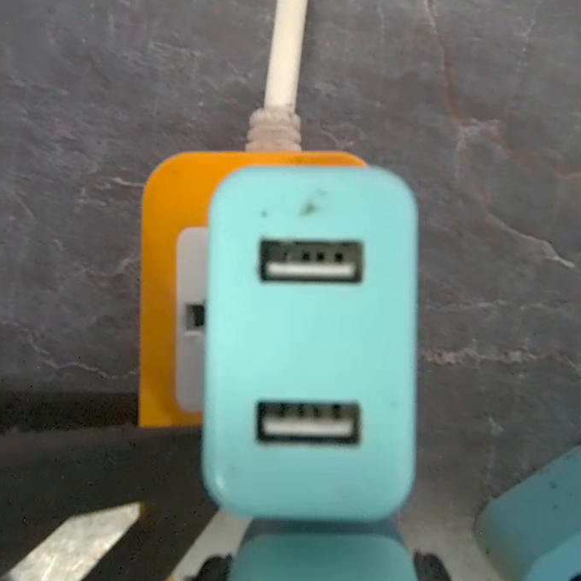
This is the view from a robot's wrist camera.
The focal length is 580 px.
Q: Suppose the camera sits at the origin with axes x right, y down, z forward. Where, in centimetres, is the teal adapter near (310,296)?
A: (0.0, 0.4, 6.9)
